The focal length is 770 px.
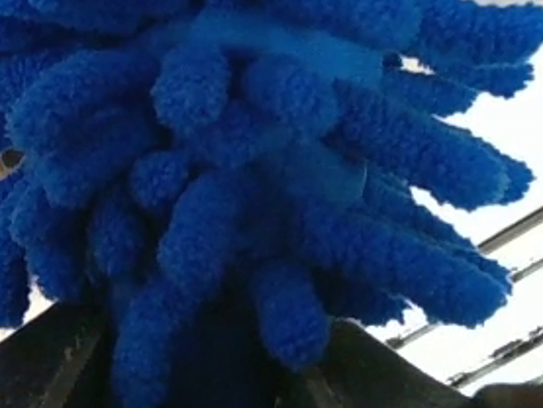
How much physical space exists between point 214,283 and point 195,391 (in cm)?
1.7

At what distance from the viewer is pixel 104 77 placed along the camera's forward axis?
0.305 ft

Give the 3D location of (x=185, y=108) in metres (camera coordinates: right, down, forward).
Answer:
(-0.010, -0.011, 0.089)

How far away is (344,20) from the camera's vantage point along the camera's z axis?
0.296ft

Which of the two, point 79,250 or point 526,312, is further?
point 526,312

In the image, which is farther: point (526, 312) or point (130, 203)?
point (526, 312)

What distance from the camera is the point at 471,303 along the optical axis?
95 mm

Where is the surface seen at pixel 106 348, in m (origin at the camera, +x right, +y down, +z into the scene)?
(-0.022, 0.019, 0.100)

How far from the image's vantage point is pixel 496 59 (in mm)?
97

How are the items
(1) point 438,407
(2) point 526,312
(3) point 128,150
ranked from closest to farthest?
(1) point 438,407, (3) point 128,150, (2) point 526,312

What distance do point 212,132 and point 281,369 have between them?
3.4cm

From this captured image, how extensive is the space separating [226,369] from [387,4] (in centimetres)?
5.1

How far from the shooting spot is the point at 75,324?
0.100 metres

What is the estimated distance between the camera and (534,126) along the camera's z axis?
0.361 metres

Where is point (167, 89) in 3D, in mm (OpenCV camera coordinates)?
(-12, -14, 90)

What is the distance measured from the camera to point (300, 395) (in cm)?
8.8

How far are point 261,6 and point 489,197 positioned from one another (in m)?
0.036

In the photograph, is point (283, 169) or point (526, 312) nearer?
point (283, 169)

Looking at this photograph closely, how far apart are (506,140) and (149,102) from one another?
11.56 inches

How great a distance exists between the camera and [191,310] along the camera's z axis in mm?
99

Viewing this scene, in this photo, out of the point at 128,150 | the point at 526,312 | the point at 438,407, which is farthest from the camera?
the point at 526,312

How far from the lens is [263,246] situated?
9.9cm
